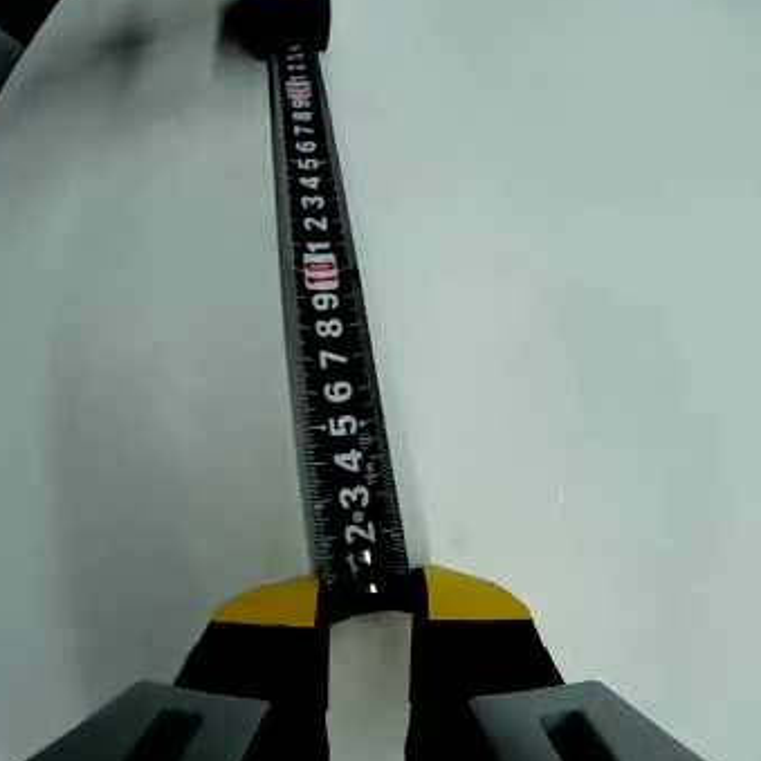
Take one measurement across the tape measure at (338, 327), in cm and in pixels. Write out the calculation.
Physical size ≈ 2.3 cm
Edges: (287, 336), (367, 323)
Size in the image = √((367 - 287)² + (336 - 323)²) = 81 px
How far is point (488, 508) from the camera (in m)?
0.133
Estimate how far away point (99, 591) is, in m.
0.121
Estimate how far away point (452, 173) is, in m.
0.179
